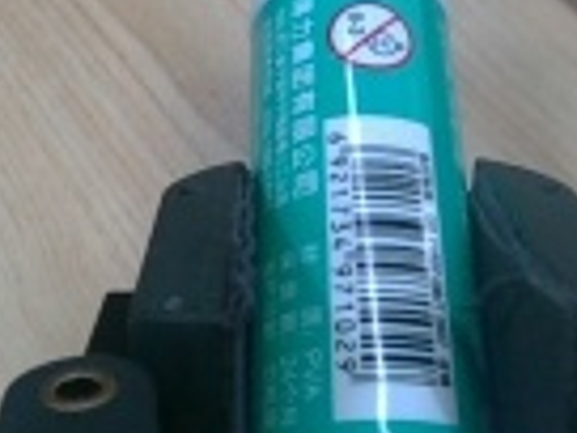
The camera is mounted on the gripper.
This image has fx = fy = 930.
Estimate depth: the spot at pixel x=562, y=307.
7.4 cm
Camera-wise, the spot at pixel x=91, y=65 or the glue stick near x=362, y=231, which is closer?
the glue stick near x=362, y=231
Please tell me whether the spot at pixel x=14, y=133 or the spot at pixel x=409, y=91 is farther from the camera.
the spot at pixel x=14, y=133
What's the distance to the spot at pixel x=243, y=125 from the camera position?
15.6 cm
